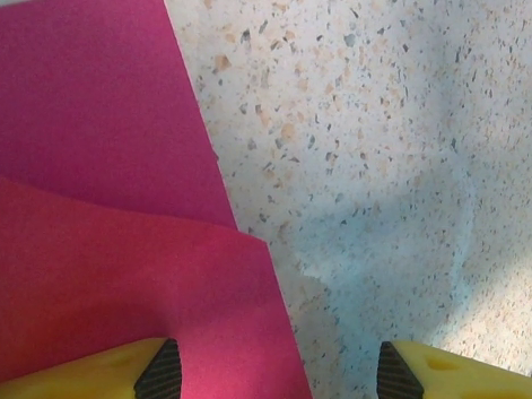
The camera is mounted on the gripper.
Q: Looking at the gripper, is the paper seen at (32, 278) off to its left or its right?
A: left
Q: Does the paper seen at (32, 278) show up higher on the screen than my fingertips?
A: yes
